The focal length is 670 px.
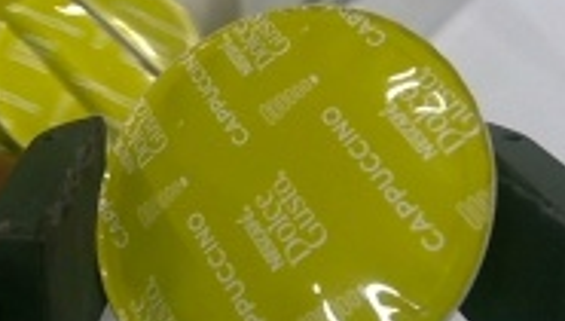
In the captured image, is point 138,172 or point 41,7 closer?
point 138,172

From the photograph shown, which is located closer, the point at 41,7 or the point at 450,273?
the point at 450,273

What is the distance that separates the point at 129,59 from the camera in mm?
160

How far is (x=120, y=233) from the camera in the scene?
0.084m

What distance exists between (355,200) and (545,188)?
0.023m

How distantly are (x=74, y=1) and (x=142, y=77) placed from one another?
0.027 meters

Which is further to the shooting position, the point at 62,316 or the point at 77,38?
the point at 77,38

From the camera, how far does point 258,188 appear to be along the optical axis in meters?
0.081

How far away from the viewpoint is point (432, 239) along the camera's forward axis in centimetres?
7.7

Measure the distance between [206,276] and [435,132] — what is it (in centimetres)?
3.2

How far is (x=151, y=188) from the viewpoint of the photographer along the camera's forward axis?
0.084 metres

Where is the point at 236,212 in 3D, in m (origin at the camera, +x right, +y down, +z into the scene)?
(-0.006, 0.006, 0.081)

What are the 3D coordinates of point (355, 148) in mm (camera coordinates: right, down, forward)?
(9, -2, 81)

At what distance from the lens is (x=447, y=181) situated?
0.258ft

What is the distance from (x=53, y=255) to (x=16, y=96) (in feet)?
0.315

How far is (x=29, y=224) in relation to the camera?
0.221 feet

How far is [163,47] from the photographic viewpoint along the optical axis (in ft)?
0.534

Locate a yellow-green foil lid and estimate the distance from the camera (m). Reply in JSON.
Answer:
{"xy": [297, 206], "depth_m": 0.080}
